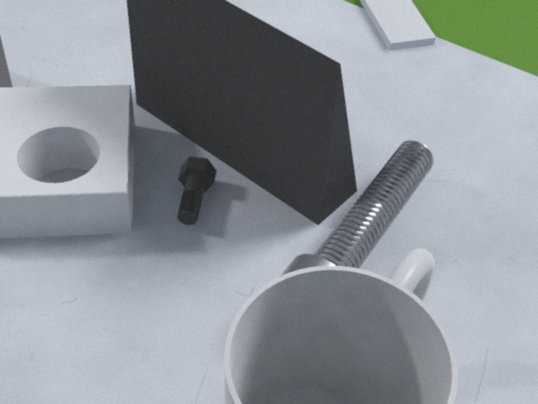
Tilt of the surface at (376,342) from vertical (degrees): 3 deg
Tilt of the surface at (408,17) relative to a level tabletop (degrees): 0 deg
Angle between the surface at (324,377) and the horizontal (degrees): 84 deg
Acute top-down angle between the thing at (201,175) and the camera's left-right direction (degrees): 84 deg
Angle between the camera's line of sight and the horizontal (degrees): 47 deg
